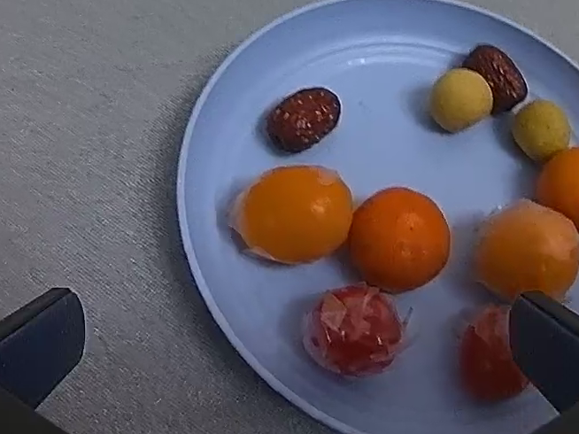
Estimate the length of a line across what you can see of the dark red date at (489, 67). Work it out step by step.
Physical size: about 3.2 cm
Edges: (476, 46), (515, 105)
Apparent size = sqrt((515 - 476)^2 + (105 - 46)^2) = 71 px
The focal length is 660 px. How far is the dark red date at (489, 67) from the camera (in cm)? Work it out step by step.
Depth = focal length * physical size / apparent size = 660 * 3.2 / 71 = 29.7 cm
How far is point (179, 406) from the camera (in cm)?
20.8
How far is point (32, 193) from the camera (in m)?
0.24
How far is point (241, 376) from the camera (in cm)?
21.7
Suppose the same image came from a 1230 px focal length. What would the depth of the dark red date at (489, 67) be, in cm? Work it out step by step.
Depth = focal length * physical size / apparent size = 1230 * 3.2 / 71 = 55.4 cm
